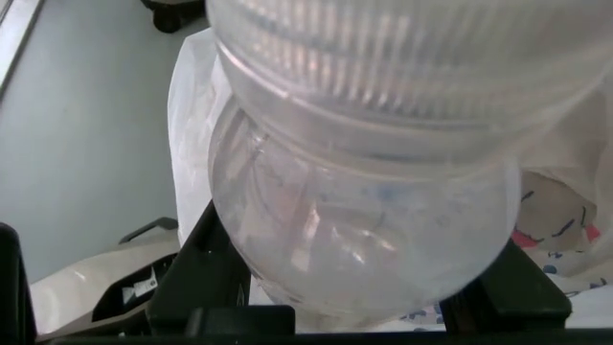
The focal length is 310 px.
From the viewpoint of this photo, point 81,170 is 108 centimetres away.
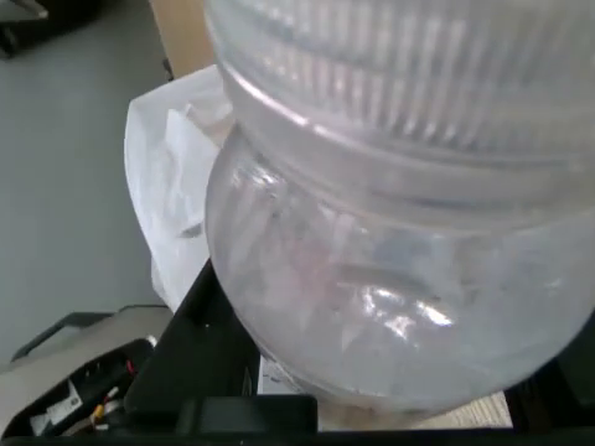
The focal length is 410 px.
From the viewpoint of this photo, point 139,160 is 28 centimetres away.
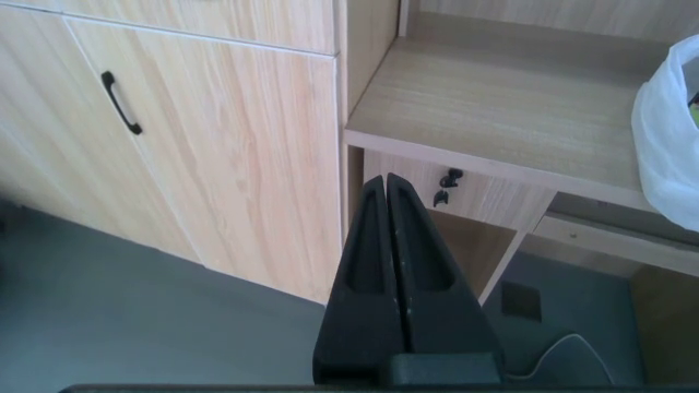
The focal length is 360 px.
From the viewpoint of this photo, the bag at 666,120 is 40 centimetres away.
